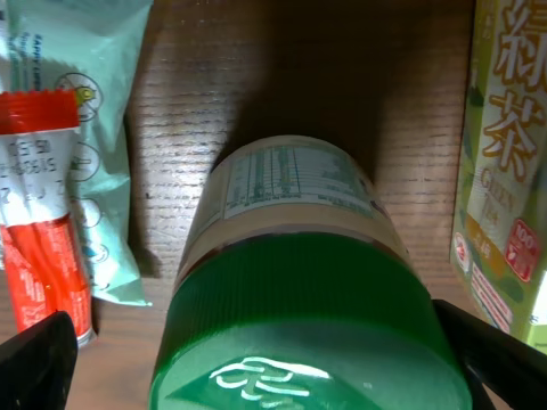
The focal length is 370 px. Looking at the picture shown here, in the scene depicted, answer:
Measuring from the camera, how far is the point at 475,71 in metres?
0.116

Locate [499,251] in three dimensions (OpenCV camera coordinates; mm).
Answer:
(67, 14, 116)

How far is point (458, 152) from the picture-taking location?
0.450ft

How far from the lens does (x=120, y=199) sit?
4.95 inches

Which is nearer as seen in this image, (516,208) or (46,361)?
(46,361)

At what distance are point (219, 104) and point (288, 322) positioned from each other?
0.087 m

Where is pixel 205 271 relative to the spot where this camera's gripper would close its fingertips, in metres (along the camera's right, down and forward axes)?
(-0.006, -0.020, -0.016)

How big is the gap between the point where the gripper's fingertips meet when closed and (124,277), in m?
0.068

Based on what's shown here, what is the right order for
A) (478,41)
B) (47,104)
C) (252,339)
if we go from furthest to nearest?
1. (478,41)
2. (47,104)
3. (252,339)

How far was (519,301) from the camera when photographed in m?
0.108

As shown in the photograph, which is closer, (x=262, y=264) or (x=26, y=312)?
(x=262, y=264)

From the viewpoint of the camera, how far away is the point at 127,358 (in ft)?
0.649

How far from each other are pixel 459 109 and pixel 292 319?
0.337ft

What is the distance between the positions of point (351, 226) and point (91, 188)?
0.259 feet

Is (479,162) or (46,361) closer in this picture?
(46,361)

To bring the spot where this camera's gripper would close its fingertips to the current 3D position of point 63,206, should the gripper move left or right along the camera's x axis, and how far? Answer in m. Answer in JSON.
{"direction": "left", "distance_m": 0.049}

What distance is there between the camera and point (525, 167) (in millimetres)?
100

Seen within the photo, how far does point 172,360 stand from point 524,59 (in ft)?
0.352

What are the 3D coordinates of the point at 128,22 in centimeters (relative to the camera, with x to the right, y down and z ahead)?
(-3.8, -4.7, 9.2)

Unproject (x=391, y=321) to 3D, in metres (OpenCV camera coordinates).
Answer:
(0.020, 0.020, 0.065)

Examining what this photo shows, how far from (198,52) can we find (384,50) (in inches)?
2.32

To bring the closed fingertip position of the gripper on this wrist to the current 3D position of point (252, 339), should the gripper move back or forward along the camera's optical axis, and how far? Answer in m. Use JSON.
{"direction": "back", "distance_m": 0.031}

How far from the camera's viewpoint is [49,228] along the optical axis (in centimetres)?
9.8

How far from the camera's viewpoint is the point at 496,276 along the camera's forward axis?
11.9cm

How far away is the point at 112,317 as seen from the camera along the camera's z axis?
18.1 centimetres

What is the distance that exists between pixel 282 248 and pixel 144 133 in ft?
0.269

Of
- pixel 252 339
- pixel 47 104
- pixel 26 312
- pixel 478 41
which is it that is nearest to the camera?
pixel 252 339
